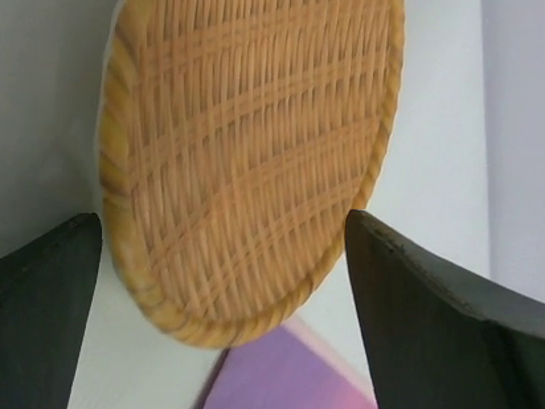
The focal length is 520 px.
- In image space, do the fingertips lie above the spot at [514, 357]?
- yes
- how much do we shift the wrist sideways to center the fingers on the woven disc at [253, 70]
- right: 1.2 centimeters
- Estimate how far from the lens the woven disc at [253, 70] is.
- 18.2 centimeters
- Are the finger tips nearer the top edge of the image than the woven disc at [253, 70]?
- no
